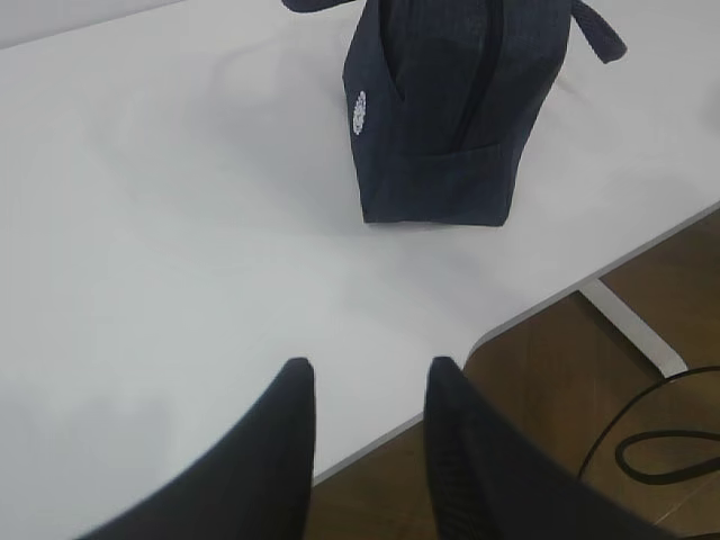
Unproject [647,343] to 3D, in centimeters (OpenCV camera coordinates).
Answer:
(59.3, 18.9, 115.2)

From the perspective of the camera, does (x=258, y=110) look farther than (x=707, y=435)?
No

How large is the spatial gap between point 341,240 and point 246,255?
78 millimetres

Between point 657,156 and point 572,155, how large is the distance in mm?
79

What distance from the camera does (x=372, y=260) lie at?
1.458 feet

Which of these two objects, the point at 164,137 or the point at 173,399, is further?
the point at 164,137

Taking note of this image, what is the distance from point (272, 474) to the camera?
0.247 feet

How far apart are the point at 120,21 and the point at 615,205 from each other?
0.58 metres

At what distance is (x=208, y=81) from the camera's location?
0.58m

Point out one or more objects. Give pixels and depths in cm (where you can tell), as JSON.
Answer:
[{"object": "white table leg", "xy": [636, 331], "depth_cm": 116.9}, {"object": "black cable", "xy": [645, 477]}]

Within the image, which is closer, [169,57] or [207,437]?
[207,437]

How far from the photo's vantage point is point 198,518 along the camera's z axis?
0.213 ft

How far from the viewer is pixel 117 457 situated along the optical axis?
350mm

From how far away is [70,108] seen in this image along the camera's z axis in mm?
556

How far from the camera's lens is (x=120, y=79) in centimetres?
58.6

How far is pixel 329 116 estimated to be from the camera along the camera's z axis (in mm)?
552

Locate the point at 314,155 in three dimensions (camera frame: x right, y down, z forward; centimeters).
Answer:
(-4.3, -9.0, 51.7)

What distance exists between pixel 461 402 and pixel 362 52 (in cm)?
41.4
